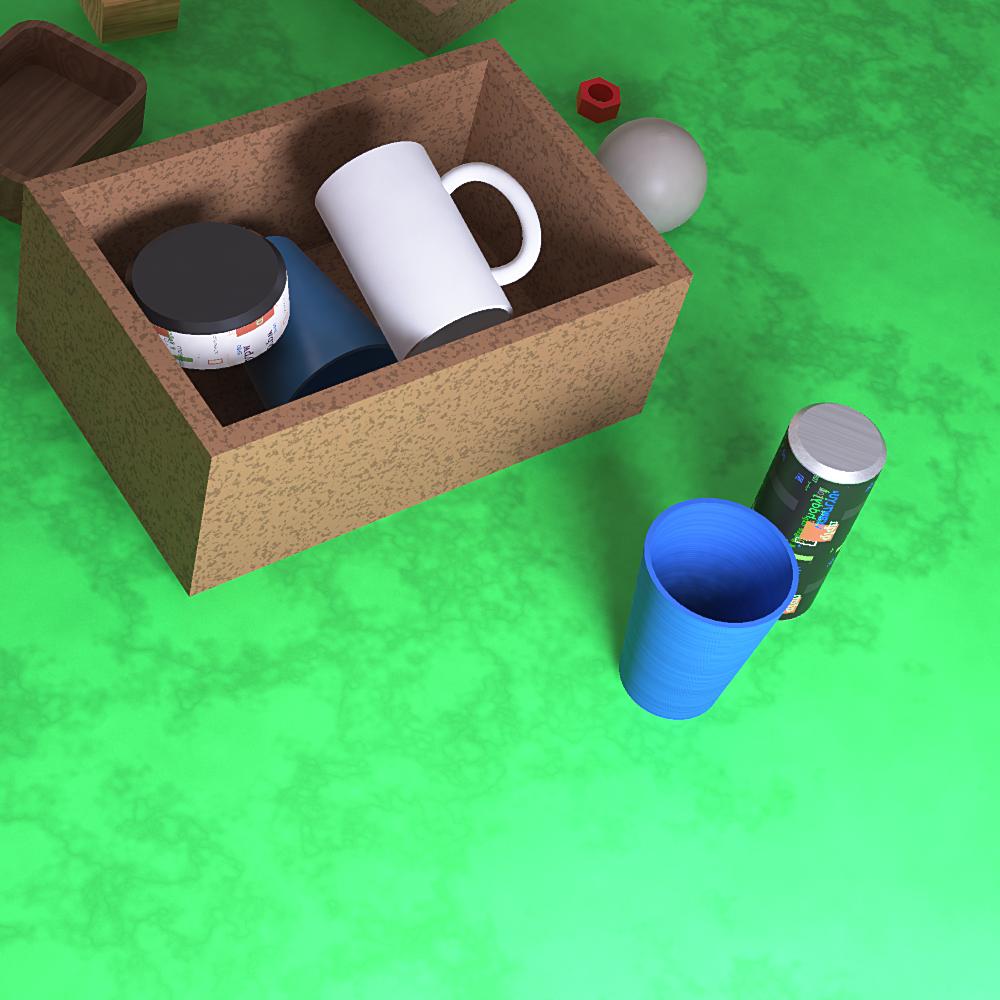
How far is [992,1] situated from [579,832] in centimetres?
77.1

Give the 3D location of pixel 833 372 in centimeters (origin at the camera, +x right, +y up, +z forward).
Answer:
(20.1, 7.7, 144.9)

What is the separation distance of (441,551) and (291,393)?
12.1cm

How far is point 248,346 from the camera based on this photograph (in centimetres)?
125.3

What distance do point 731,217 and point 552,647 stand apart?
0.363 m

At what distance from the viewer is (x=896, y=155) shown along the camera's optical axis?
62.17 inches

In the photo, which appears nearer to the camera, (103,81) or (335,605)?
(335,605)

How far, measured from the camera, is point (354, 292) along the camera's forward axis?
4.623 feet

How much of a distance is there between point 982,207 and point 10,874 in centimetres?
78.3

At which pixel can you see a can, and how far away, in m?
(212, 293), 1.250 m

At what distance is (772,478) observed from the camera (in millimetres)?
1257

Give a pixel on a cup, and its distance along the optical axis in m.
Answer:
[713, 582], 1.270 m

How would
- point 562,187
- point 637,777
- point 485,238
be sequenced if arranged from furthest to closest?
point 485,238 → point 562,187 → point 637,777

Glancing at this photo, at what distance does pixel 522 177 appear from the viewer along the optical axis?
1.392 m

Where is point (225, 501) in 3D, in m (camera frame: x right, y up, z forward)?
(-0.138, -0.001, 1.207)

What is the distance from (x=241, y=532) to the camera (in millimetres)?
1240

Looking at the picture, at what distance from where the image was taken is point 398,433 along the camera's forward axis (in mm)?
1255

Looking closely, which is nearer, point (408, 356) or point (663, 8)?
point (408, 356)

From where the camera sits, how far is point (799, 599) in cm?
130.8
